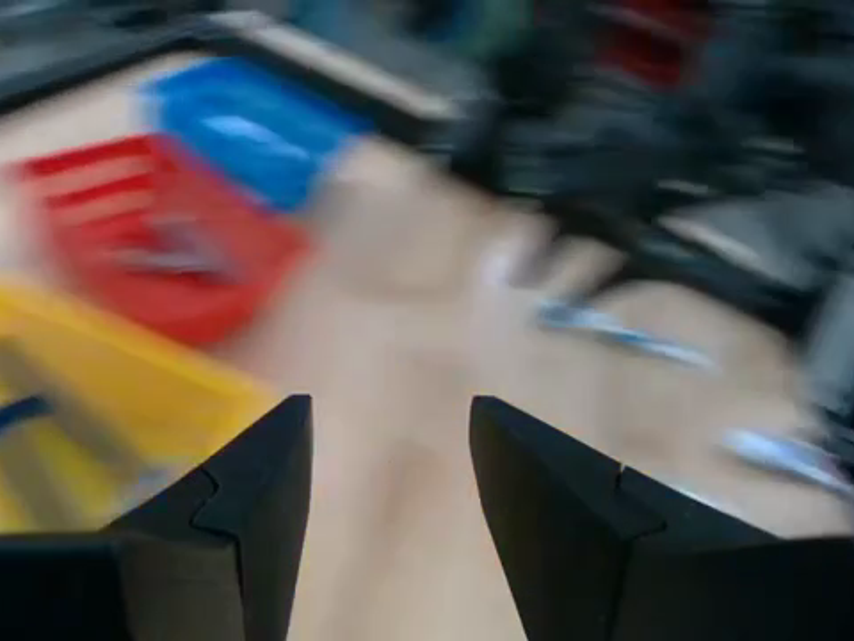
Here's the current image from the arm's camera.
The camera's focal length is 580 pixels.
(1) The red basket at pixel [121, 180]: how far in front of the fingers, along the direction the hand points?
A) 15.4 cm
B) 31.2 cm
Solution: B
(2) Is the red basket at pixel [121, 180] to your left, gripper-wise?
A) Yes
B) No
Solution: A
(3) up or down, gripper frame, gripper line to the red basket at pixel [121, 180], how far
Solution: 1.5 cm up.
